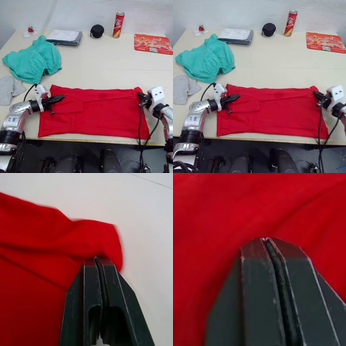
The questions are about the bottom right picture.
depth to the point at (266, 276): 70 millimeters.
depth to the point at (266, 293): 66 millimeters.
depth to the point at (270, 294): 66 millimeters.
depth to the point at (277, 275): 71 millimeters.
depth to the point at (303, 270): 72 millimeters.
